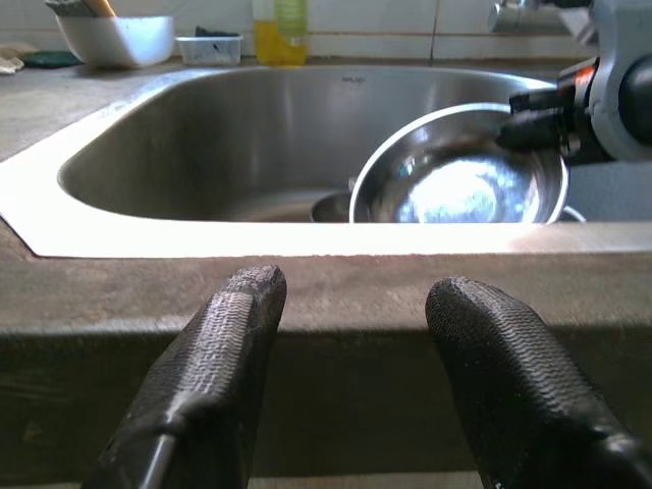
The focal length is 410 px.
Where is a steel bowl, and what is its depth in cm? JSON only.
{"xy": [442, 170], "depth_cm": 32.6}
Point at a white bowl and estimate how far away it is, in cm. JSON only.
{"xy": [103, 41], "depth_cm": 47.9}
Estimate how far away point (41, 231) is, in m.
0.156
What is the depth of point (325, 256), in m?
0.145
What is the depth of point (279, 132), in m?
0.567
